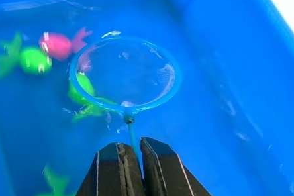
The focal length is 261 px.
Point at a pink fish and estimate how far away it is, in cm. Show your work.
Position in the image: (59, 44)
Edges: (41, 48), (85, 42)
Size in pixels = √((85 − 41)² + (48 − 42)²) = 44 px
Real size ≈ 3.3 cm
Depth = focal length × real size / size in pixels = 261 × 3.3 / 44 = 19.6 cm
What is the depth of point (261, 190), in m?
0.17
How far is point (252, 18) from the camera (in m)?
0.17
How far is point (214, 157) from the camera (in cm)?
18.0
